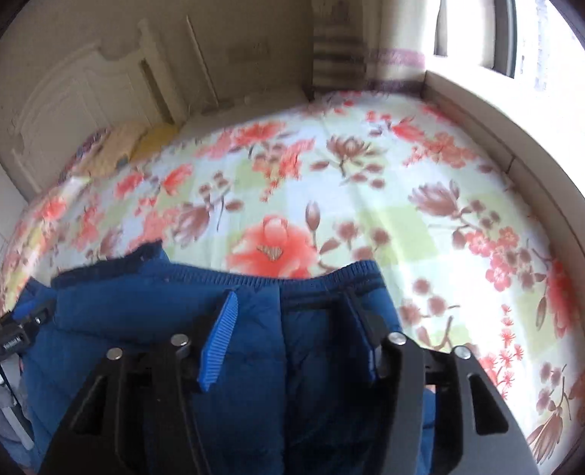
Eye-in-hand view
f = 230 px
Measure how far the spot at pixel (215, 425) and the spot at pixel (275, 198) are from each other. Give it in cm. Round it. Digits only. 19
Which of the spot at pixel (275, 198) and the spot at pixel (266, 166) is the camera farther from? spot at pixel (266, 166)
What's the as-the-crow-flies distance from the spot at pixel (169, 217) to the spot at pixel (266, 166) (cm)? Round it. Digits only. 12
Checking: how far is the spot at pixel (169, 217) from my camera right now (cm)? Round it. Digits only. 23
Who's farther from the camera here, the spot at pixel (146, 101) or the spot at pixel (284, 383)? spot at pixel (146, 101)
